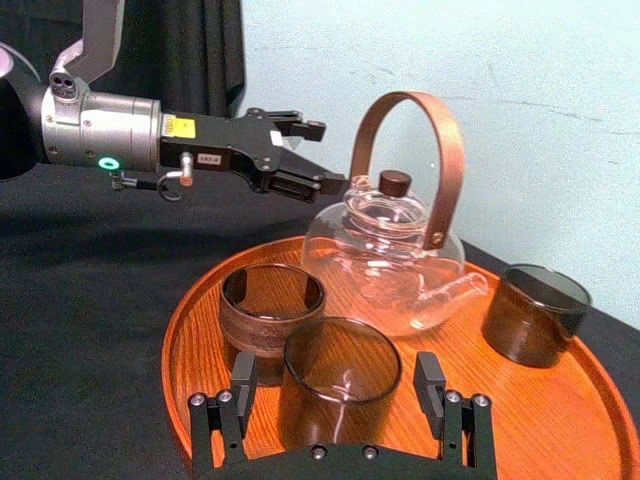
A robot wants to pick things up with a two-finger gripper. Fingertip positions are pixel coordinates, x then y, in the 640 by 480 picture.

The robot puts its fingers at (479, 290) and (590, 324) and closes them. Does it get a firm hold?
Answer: Yes

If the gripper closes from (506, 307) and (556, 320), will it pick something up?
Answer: No

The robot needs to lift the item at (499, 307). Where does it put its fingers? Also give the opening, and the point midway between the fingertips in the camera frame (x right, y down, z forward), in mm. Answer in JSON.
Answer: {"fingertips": [[480, 295], [591, 341]], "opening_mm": 87, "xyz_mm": [174, 59, 325]}

